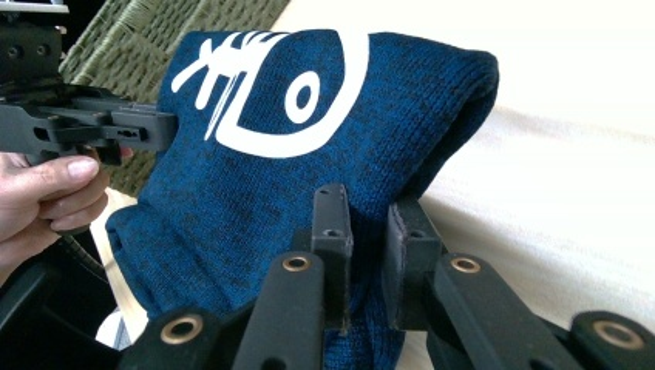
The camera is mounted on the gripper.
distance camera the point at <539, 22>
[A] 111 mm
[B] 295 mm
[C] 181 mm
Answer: C
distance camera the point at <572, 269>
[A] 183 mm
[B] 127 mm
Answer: B
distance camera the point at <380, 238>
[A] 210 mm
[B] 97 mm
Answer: B
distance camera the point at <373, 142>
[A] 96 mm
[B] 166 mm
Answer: A
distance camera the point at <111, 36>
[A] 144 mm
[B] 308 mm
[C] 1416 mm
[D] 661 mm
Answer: B
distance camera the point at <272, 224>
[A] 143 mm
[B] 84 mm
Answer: A
